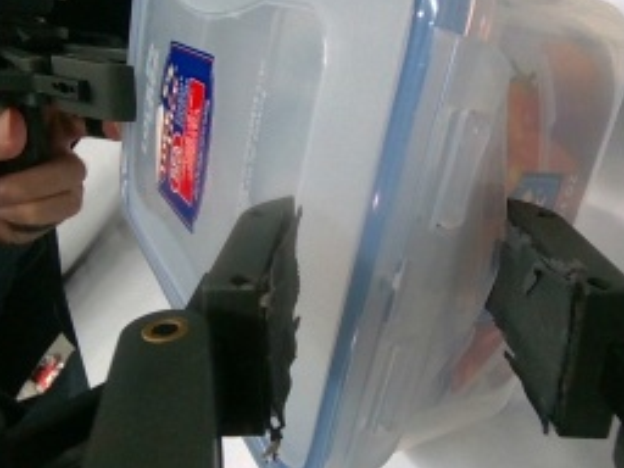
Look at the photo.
depth check: the point at (67, 415) beyond the point at (357, 205)? True or false? False
Hey, which is nearer the camera, the point at (469, 403) or the point at (140, 142)? The point at (469, 403)
How much farther from the viewer is the point at (113, 218) than the point at (276, 47)? 27.6 cm
What distance separates the point at (205, 225) from the camera? 18.6 cm
